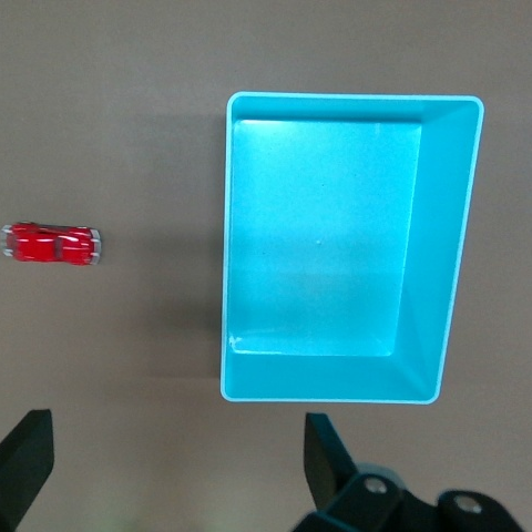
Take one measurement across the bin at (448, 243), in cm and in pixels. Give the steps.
Physical size ~ 31.6 cm
Opposite edges: (349, 401), (355, 96)
Size in the image = sqrt((355 - 349)**2 + (401 - 96)**2) = 305 px
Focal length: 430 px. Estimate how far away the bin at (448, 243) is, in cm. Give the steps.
Distance = focal length * physical size / size in the image = 430 * 31.6 / 305 = 44.6 cm
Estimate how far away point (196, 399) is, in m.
0.580
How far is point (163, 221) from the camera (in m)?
0.524
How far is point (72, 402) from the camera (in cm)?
58.4
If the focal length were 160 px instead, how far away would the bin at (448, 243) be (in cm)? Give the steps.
Distance = focal length * physical size / size in the image = 160 * 31.6 / 305 = 16.6 cm
